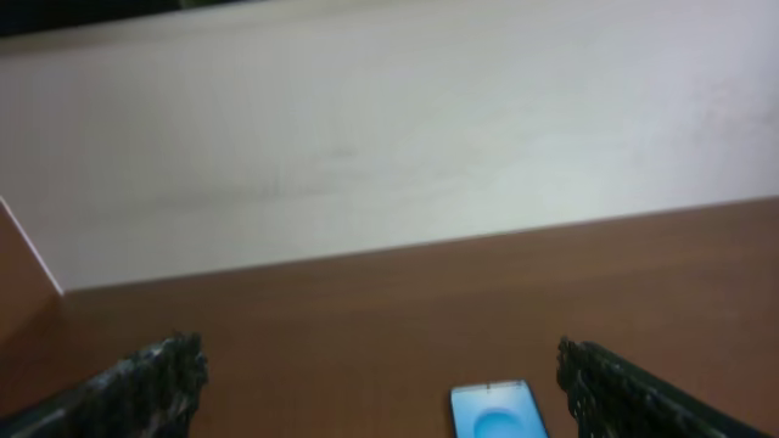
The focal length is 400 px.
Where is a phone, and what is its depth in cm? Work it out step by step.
Pixel: (493, 406)
Endpoints: (453, 409), (537, 409)
Apparent size = 537 − 453 = 84 px
True size ≈ 7.4 cm
Depth = focal length × true size ÷ apparent size = 400 × 7.4 ÷ 84 = 35.2 cm
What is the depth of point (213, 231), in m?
0.636
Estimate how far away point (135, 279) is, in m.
0.669
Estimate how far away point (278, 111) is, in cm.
55.8
